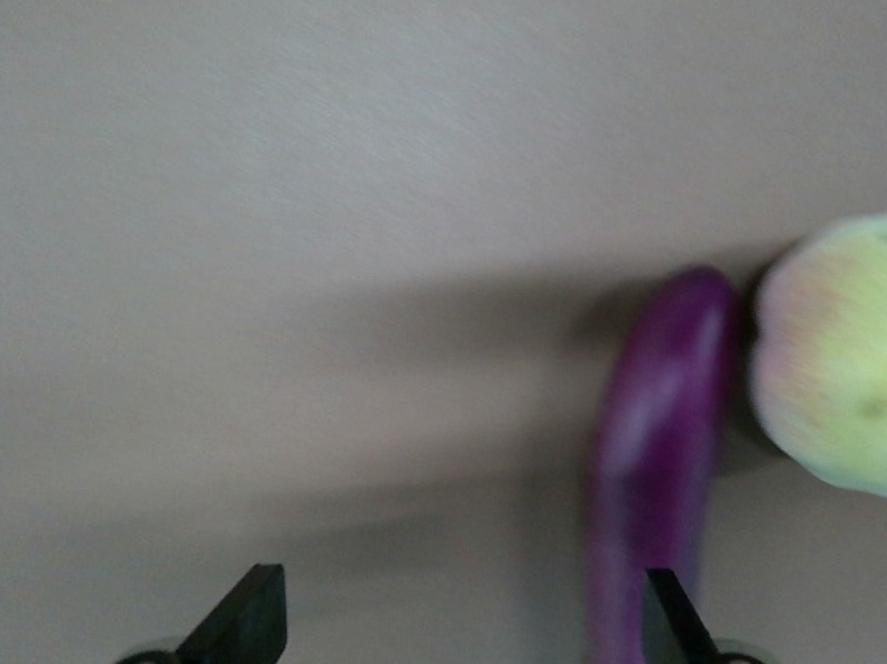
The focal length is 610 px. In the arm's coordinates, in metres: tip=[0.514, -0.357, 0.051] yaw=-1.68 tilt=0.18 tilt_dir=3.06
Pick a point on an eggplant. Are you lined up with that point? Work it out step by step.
Eggplant: pixel (657, 455)
Where the gripper would land: (474, 476)
Offset right in the picture ≈ 0.057 m
Offset up in the picture ≈ 0.023 m
Picture right, in the arm's axes = (cos(yaw), sin(yaw)) = (cos(-1.68), sin(-1.68)) = (-0.109, -0.994)
Picture up, in the arm's axes = (-sin(yaw), cos(yaw)) = (0.994, -0.109)
Move = offset right × picture right + offset up × picture up = 0.057 × (-0.109, -0.994) + 0.023 × (0.994, -0.109) = (0.017, -0.059) m
Target = tip + move = (0.514, -0.357) + (0.017, -0.059) = (0.531, -0.416) m
Distance to move = √(0.017² + (-0.059)²) = 0.061 m
Lined up (within 0.02 m)? 0.061 ≥ 0.02, so no
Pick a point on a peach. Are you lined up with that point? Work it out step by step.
Peach: pixel (881, 354)
Where the gripper would land: (474, 476)
Offset right in the picture ≈ 0.107 m
Offset up in the picture ≈ 0.061 m
Picture right, in the arm's axes = (cos(yaw), sin(yaw)) = (cos(-1.68), sin(-1.68)) = (-0.109, -0.994)
Picture up, in the arm's axes = (-sin(yaw), cos(yaw)) = (0.994, -0.109)
Move = offset right × picture right + offset up × picture up = 0.107 × (-0.109, -0.994) + 0.061 × (0.994, -0.109) = (0.049, -0.113) m
Target = tip + move = (0.514, -0.357) + (0.049, -0.113) = (0.563, -0.470) m
Distance to move = √(0.049² + (-0.113)²) = 0.123 m
Lined up (within 0.02 m)? 0.123 ≥ 0.02, so no
